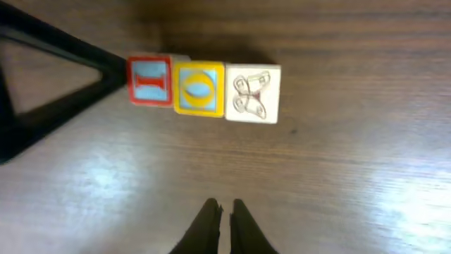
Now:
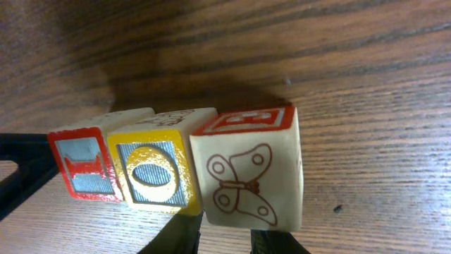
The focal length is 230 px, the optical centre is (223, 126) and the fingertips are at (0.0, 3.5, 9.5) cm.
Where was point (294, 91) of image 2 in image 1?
[280, 57]
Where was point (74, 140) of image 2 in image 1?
[147, 62]
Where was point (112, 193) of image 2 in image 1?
[165, 102]
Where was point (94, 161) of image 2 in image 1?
[158, 78]
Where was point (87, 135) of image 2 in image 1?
[159, 59]
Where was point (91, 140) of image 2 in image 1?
[160, 63]
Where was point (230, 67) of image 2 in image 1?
[245, 38]
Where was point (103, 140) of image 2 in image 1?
[170, 64]
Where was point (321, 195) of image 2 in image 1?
[285, 122]
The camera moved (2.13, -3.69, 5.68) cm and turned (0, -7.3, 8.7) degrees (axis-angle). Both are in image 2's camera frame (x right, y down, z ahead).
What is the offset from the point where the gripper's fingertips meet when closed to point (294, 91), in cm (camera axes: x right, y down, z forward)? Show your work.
Same point in image 1: (280, 57)
Lens distortion: small
Corrected for the turn = (280, 57) rotated by (0, 7.3, -8.7) degrees = (300, 44)
Shift in y = 44 - 91 = -47 px
Pixels from centre = 44 - 126 = -82 px
Depth = (focal length * move down - pixels from centre * move ahead) / shift = (230 * (-3.69) - (-82) * 5.68) / (-47) = (-848.7 - (-465.76)) / (-47) = -382.94 / (-47) = 8.1 cm
Right of the camera = (x - centre x) * depth / focal length = (294 - 223) * 8.1 / 230 = 2.5 cm
Down from the camera = (y - centre y) * depth / focal length = (91 - 126) * 8.1 / 230 = -1.2 cm
Offset = (right, down, depth) - fingertips = (2.5, -1.2, 8.1) - (0.0, 3.5, 9.5) = (2.5, -4.7, -1.4) cm
Is that point where the fingertips would close? no
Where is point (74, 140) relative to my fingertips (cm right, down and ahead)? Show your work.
Same point in image 1: (147, 62)
Lens distortion: small
Corrected for the turn = (147, 62) rotated by (0, 7.3, -8.7) degrees = (170, 74)
Shift in x = 170 - 74 = 96 px
Pixels from centre = 170 - 223 = -53 px
Depth = (focal length * move right - pixels from centre * move ahead) / shift = (230 * 2.13 - (-53) * 5.68) / 96 = (489.9 - (-301.04)) / 96 = 790.94 / 96 = 8.2 cm
Right of the camera = (x - centre x) * depth / focal length = (74 - 223) * 8.2 / 230 = -5.3 cm
Down from the camera = (y - centre y) * depth / focal length = (140 - 126) * 8.2 / 230 = 0.5 cm
Offset = (right, down, depth) - fingertips = (-5.3, 0.5, 8.2) - (0.0, 3.5, 9.5) = (-5.3, -3.0, -1.3) cm
Is that point where the fingertips would close? no
